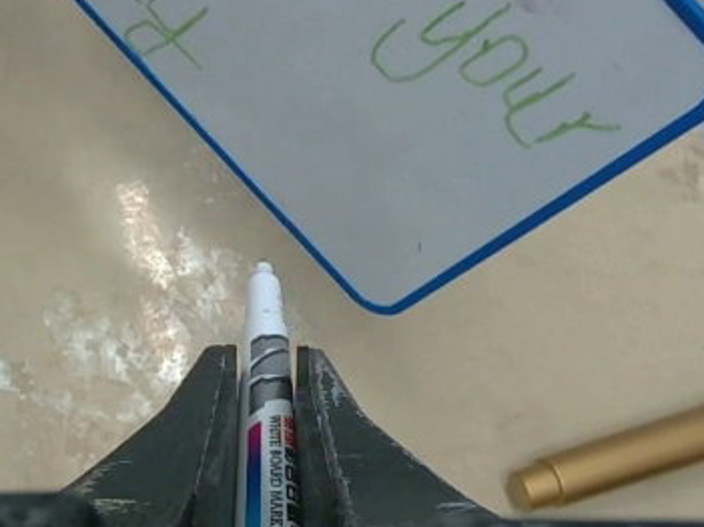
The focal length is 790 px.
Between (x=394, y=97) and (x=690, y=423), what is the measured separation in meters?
0.318

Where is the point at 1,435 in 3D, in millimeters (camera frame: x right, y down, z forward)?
(-198, 97, 426)

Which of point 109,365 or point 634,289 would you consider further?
point 634,289

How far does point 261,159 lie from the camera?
0.388m

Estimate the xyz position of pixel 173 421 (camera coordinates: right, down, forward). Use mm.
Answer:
(-23, 21, 100)

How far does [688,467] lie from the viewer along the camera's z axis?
20.95 inches

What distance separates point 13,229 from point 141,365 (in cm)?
12.0

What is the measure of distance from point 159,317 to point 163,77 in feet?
0.515

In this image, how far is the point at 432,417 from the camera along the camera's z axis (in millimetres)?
500

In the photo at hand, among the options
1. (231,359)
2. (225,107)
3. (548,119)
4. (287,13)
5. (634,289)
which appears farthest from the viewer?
(634,289)

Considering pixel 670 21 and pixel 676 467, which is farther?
pixel 676 467

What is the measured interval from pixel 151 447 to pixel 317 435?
0.022m

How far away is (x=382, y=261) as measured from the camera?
37.9 centimetres

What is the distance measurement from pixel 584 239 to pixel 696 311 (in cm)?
9.4

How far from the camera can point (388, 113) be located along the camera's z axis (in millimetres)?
335

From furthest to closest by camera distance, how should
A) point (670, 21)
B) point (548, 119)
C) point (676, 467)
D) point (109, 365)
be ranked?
1. point (676, 467)
2. point (109, 365)
3. point (548, 119)
4. point (670, 21)

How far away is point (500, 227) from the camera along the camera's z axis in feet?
1.104

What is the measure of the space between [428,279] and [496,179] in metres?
0.066

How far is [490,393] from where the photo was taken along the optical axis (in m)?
0.517

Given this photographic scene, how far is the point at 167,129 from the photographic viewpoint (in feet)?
1.758

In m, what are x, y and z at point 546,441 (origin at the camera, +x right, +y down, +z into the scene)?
(0.122, 0.113, 0.513)

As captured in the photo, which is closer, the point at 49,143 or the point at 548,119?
the point at 548,119

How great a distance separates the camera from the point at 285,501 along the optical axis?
11.3 centimetres
